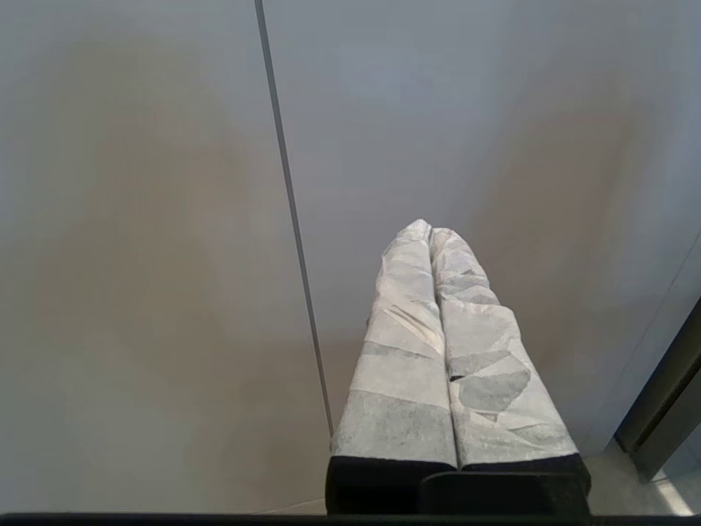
how far apart the point at x=107, y=60 and the point at x=653, y=151
[centimetres] Round it.

45 centimeters

how far apart the point at x=523, y=292 and the point at x=106, y=108
[centimetres] Round it.

43 centimeters

how far apart the point at x=144, y=139 and the point at x=149, y=201
[centimetres] Round it.

5 centimeters

Can you tell me whether the point at x=556, y=162 or the point at x=106, y=108 is closer to the camera?

the point at x=106, y=108

